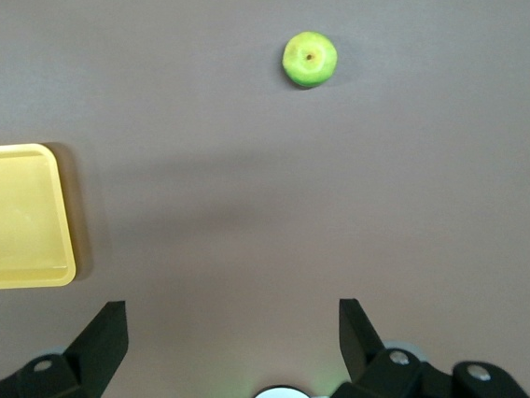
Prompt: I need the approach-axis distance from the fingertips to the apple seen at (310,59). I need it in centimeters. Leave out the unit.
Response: 38.1

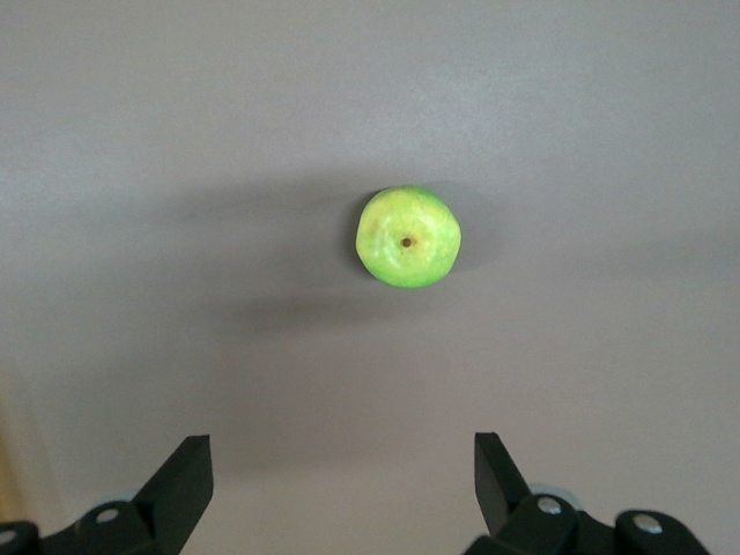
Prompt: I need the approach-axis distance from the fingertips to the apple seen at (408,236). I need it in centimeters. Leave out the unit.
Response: 17.2

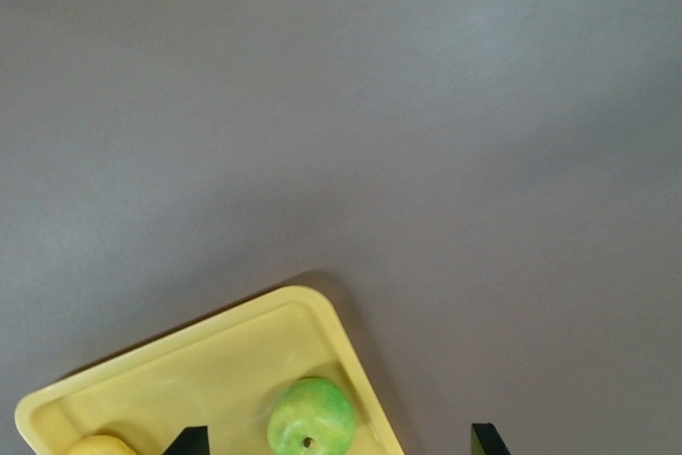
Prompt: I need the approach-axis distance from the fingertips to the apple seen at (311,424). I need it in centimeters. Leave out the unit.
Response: 21.5

